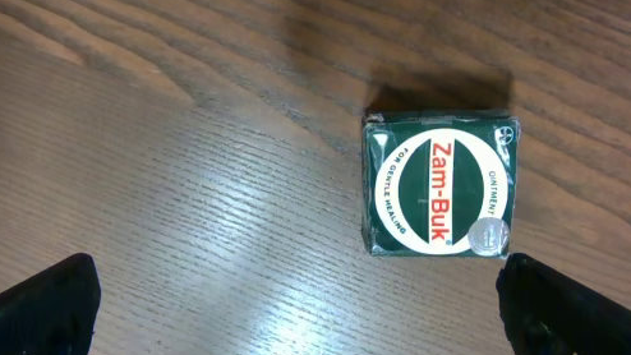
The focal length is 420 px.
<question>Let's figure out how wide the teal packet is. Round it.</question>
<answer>about 6 cm</answer>
